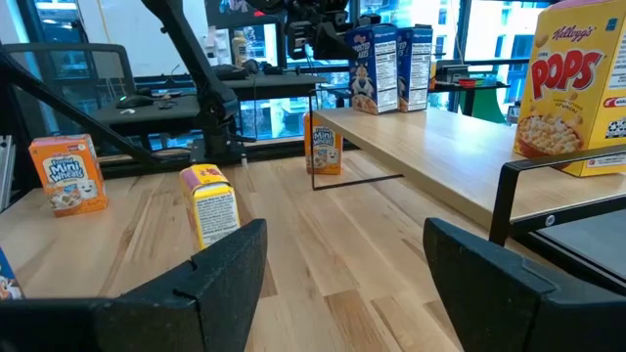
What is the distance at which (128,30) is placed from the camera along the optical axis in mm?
2946

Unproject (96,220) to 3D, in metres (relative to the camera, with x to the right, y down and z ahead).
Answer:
(-0.355, 0.070, 0.500)

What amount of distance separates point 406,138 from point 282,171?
0.380 metres

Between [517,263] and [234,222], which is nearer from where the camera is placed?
[517,263]

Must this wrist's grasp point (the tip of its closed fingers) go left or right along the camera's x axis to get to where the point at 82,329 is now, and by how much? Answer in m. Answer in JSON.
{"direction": "left", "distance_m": 0.038}

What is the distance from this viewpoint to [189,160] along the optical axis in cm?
71.7

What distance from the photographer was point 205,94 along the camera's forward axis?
667 millimetres

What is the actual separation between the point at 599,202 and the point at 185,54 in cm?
69.6

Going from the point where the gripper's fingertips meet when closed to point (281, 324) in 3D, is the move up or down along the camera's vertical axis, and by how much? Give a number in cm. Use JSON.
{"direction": "down", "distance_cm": 12.3}

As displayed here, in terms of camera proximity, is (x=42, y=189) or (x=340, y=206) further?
(x=42, y=189)

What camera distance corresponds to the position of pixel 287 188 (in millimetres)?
604

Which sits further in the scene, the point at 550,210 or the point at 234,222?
the point at 234,222

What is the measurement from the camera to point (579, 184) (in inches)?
8.93

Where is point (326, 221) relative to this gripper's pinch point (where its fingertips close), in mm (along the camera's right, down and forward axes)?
(0, 50, 375)

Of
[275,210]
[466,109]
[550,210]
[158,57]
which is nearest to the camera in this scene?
[550,210]

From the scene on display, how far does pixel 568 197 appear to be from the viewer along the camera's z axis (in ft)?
0.688

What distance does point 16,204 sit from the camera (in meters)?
0.559

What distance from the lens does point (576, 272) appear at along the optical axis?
0.357 metres

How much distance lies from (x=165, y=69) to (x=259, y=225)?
358.0 cm

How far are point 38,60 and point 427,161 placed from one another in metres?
1.713

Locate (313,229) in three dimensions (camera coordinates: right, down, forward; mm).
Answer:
(-8, 77, 464)

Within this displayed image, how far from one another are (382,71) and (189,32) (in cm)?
43.3

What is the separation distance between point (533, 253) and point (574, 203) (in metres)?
0.237

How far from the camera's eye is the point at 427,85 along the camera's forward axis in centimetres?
49.2

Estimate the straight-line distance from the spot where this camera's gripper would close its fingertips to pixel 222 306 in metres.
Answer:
0.051

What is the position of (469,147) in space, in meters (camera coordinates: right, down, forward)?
(0.150, -0.029, 0.317)

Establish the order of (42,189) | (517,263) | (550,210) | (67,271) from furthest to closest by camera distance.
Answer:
(42,189) > (67,271) > (550,210) > (517,263)
